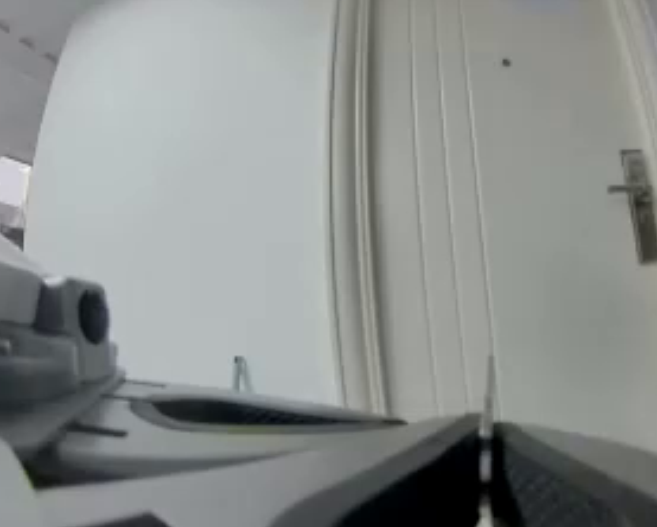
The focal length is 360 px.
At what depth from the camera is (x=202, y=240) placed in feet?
3.519

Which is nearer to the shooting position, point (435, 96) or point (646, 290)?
point (646, 290)

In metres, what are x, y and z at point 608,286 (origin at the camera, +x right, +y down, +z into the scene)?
(0.679, 0.071, 0.703)

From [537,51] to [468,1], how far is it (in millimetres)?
280

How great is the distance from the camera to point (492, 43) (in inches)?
33.58

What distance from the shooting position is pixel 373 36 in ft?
3.225

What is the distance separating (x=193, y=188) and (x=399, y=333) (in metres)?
0.718

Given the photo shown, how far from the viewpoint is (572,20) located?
767 mm

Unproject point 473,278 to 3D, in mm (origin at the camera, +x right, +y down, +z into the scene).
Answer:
(346, 42, 833)

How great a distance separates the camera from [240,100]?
107.8 centimetres

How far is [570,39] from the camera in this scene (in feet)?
2.516

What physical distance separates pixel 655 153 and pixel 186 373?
1.443 meters

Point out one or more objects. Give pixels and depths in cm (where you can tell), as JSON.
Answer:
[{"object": "thin key", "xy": [489, 399]}, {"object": "lock", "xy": [639, 207], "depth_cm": 67.0}]

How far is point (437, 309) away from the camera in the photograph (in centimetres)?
85.9

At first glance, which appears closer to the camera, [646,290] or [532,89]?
[646,290]

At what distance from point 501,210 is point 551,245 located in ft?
0.524

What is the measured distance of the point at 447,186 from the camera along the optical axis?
87.1 cm

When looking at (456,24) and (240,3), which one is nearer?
(456,24)
